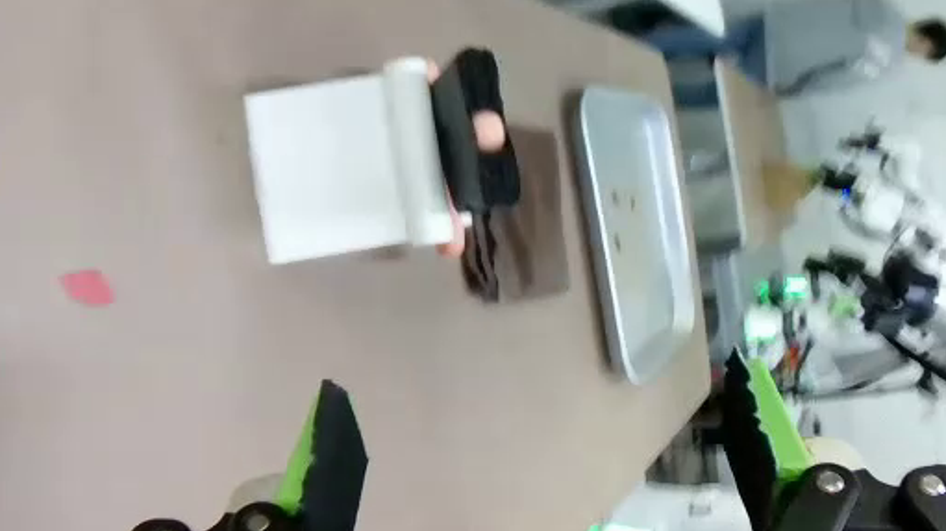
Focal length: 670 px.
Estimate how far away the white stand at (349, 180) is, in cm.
40.1
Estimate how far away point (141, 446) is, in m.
0.284
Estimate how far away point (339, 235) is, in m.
0.382
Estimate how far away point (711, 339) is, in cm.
218.8
